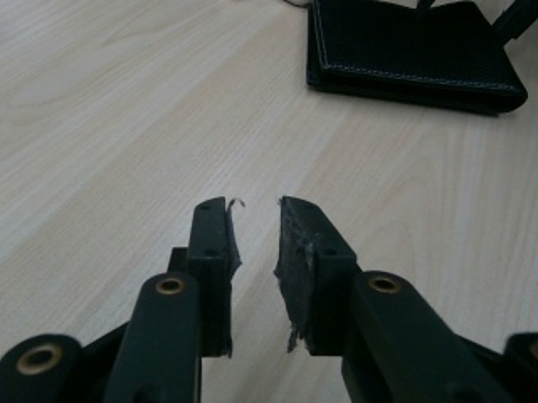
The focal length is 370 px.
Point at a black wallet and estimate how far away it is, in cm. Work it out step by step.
Pixel: (392, 52)
Edge pixels: (308, 57), (506, 57)
Apparent size = 506 - 308 = 198 px
Actual size ≈ 11.9 cm
Distance = focal length * actual size / apparent size = 370 * 11.9 / 198 = 22.2 cm
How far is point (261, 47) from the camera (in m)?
0.239
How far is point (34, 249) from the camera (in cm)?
14.7
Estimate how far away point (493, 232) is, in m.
0.164
